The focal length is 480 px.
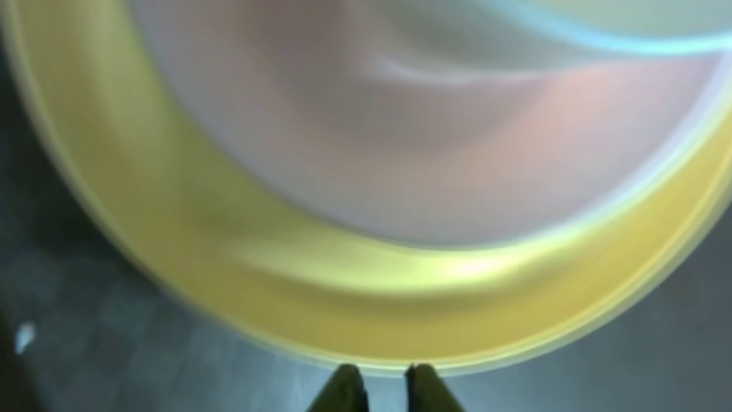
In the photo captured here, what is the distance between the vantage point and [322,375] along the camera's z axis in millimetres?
141

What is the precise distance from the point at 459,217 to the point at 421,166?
1.8cm

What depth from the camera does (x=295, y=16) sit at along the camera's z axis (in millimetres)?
125

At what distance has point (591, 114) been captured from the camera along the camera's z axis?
0.136 meters

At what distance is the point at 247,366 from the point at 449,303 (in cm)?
6.1

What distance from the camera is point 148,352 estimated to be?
13.4 cm

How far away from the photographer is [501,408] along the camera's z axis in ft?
0.485

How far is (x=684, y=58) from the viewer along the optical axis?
0.137m

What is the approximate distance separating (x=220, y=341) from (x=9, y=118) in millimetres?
79

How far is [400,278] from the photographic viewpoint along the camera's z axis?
0.134 m

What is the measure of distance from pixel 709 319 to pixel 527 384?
0.065 metres

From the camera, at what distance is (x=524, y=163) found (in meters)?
0.134

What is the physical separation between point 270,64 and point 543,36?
75mm

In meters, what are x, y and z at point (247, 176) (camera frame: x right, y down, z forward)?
(-0.031, -0.008, 0.127)

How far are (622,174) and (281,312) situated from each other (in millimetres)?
104

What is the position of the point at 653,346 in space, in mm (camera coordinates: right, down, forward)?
(93, 46, 151)

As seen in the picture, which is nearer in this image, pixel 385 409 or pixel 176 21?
pixel 176 21

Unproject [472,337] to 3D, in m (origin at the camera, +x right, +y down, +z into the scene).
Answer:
(0.030, 0.037, 0.132)

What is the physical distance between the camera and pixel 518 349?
133mm
